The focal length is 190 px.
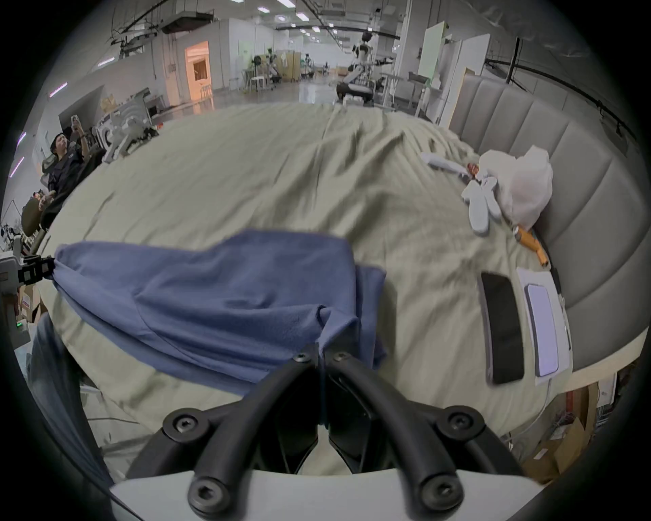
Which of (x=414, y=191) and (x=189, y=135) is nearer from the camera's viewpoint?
(x=414, y=191)

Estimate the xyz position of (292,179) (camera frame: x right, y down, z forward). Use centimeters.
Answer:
(-5.6, -13.8, 30.3)

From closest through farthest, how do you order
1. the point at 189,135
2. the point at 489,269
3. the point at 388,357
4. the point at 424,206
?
1. the point at 388,357
2. the point at 489,269
3. the point at 424,206
4. the point at 189,135

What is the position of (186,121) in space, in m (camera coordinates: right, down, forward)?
(-0.694, -0.698, 0.623)

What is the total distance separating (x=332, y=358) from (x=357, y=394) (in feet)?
0.071

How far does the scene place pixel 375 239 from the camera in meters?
0.242

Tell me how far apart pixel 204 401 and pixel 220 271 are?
0.139m

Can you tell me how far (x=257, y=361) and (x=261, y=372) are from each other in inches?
0.44

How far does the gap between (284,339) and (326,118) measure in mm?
673

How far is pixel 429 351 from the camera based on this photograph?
167 millimetres

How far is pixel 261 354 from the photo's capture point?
14.9 centimetres

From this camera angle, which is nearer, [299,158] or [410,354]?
[410,354]

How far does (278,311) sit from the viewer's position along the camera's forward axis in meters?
0.157

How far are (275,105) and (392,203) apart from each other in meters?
0.773

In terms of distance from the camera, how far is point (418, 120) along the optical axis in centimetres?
66.6

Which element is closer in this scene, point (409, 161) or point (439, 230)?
point (439, 230)

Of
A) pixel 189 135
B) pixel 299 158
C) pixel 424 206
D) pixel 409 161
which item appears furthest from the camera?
pixel 189 135

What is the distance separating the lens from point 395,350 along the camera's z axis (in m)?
0.168

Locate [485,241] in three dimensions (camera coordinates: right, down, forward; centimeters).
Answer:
(28.2, -3.5, 26.4)

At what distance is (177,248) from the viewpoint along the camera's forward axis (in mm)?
210

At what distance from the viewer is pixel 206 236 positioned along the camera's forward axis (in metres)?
0.226

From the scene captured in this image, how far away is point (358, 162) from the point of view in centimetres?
34.9

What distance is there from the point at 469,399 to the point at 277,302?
0.776 feet
